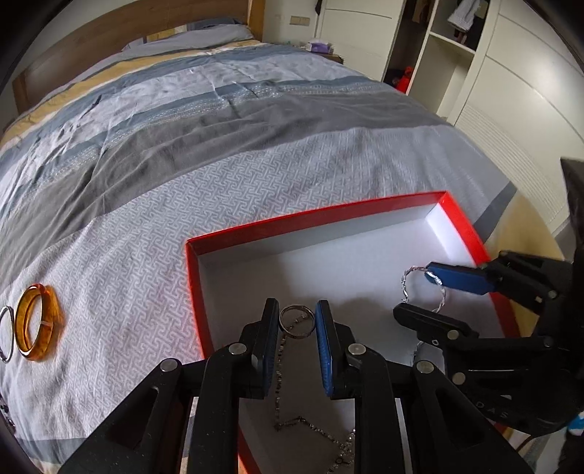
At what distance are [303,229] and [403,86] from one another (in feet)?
4.91

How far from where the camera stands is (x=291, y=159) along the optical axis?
7.82 inches

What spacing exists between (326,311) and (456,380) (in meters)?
0.07

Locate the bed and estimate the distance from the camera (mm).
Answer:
(219, 154), 201 mm

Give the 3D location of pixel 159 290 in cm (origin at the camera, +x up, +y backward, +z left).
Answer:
(-2.7, -12.7, 9.1)

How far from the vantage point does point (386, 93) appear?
15.90 inches

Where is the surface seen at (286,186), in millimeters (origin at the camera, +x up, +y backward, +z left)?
(51, -180, 8)

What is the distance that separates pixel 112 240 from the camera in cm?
14.0

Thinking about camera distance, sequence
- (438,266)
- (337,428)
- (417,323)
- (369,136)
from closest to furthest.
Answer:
(337,428), (417,323), (438,266), (369,136)

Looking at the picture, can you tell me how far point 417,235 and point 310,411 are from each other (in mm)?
154

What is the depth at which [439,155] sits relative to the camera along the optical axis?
260 millimetres

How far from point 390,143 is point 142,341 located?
324 millimetres

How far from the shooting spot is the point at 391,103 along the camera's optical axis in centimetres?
36.4

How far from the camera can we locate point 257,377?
0.226ft

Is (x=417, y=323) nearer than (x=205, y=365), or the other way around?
(x=205, y=365)

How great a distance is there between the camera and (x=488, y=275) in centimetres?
11.2

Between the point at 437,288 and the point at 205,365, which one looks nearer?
the point at 205,365

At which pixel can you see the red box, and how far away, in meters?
[462,222], 0.153 meters

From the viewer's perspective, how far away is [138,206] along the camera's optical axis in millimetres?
160
